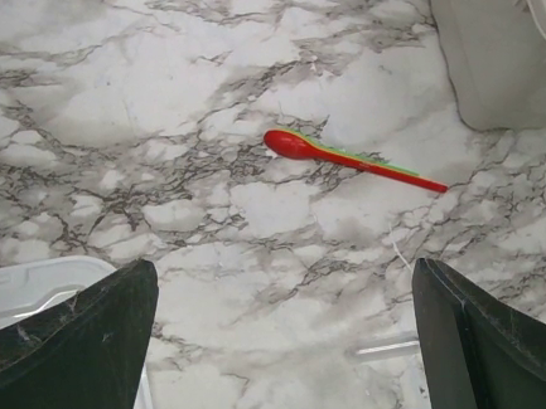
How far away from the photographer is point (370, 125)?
0.43 meters

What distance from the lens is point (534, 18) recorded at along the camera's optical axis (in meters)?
0.32

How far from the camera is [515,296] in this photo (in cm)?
39.9

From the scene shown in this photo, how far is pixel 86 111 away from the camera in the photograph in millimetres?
387

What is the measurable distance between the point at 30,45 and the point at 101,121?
0.08 metres

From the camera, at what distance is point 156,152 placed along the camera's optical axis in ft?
1.27

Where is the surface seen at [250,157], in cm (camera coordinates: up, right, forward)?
(3.4, -1.6, 39.8)

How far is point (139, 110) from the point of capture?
15.54 inches

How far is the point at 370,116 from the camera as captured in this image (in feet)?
1.41

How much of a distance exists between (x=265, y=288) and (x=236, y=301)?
0.069ft

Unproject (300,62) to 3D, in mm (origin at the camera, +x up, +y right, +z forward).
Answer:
(114, 23, 435)

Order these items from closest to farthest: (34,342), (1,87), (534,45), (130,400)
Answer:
(34,342) < (130,400) < (534,45) < (1,87)

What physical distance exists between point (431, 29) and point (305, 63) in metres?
0.13

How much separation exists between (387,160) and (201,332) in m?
0.19

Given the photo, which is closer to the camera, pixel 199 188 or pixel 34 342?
pixel 34 342

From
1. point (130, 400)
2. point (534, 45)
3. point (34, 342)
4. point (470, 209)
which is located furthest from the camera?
point (470, 209)

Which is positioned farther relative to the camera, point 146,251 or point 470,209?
point 470,209

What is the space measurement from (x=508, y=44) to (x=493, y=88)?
37 mm

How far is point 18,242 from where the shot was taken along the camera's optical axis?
0.35m

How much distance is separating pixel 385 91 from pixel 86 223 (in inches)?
9.82

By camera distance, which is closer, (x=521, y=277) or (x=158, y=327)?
(x=158, y=327)

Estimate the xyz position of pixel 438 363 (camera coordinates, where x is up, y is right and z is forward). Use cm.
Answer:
(-3.6, 3.7, 12.1)

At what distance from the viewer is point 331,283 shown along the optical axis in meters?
0.38
